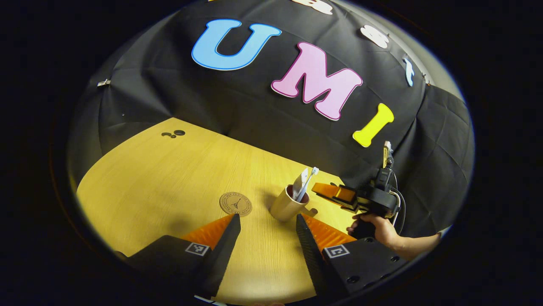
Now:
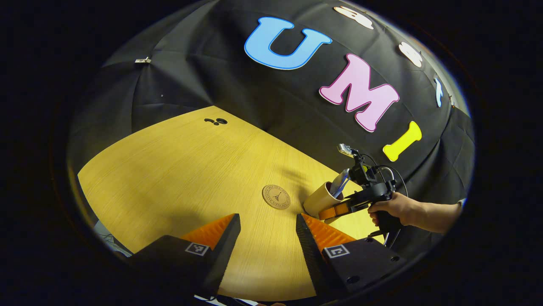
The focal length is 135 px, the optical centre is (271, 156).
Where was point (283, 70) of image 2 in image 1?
[231, 71]
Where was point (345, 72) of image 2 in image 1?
[298, 61]
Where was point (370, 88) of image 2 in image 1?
[327, 75]
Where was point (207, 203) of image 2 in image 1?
[167, 218]
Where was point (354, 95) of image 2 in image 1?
[310, 85]
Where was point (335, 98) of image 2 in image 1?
[290, 91]
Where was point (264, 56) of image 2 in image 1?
[211, 59]
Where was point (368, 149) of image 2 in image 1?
[335, 138]
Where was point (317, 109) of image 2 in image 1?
[272, 105]
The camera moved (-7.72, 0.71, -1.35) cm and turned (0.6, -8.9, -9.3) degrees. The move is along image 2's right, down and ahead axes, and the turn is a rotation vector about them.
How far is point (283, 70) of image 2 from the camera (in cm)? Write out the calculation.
Same point in image 1: (231, 71)
Lens distortion: too large to triangulate
Depth by eye ≈ 47.1 cm
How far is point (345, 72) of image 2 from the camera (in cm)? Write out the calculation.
Same point in image 1: (298, 61)
Lens distortion: too large to triangulate
Depth by eye ≈ 40.6 cm
